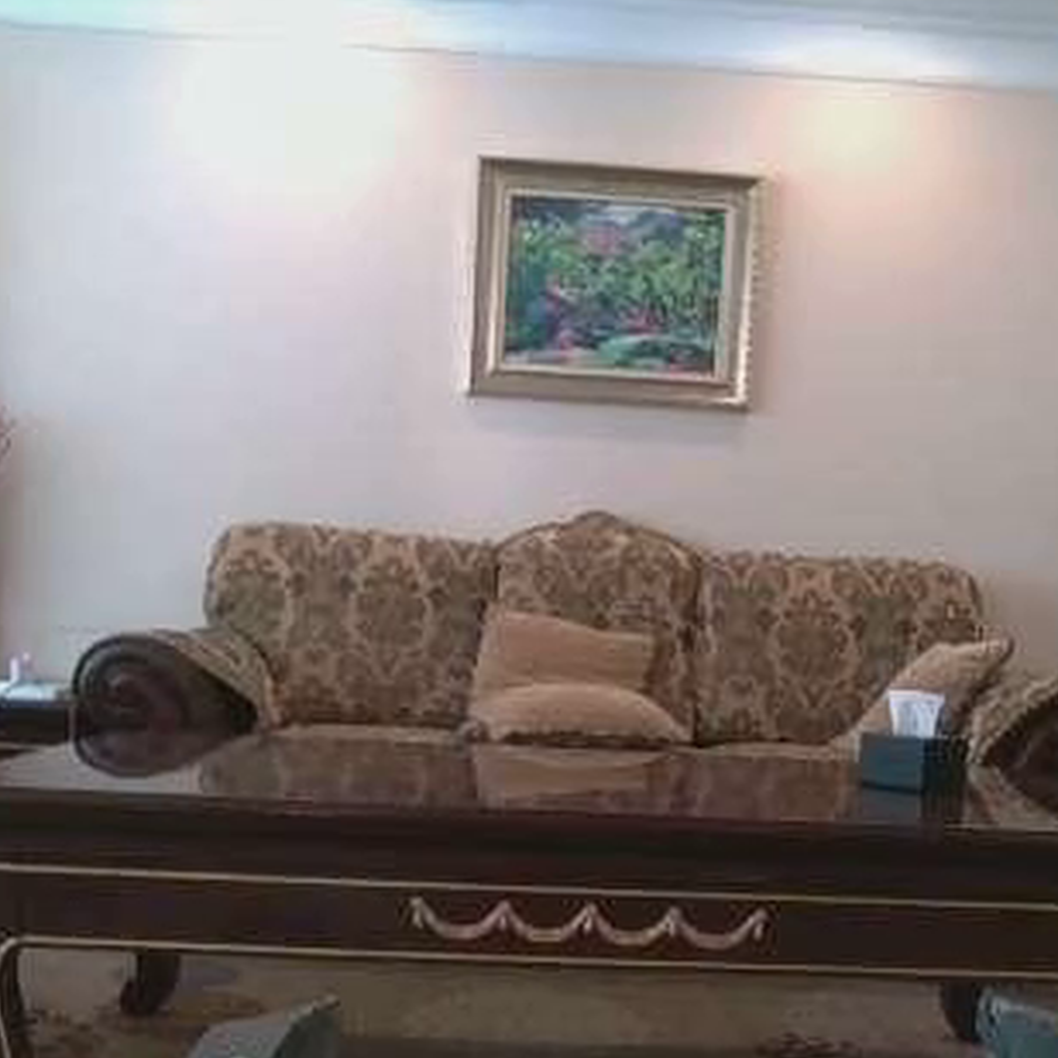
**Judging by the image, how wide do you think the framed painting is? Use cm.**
77.4

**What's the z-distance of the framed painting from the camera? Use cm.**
374.3

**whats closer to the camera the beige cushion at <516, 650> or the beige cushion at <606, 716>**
beige cushion at <606, 716>

